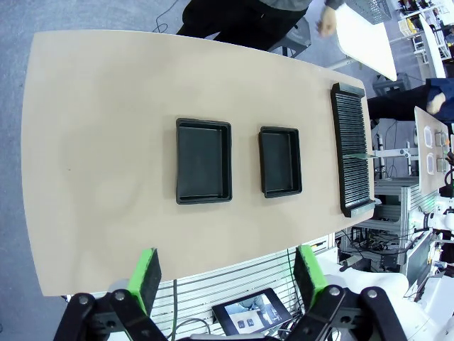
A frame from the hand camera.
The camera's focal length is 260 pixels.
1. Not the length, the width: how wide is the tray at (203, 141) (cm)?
about 12.7 cm
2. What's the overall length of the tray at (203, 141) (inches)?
about 7.4 in
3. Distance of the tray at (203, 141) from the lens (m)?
about 0.609 m
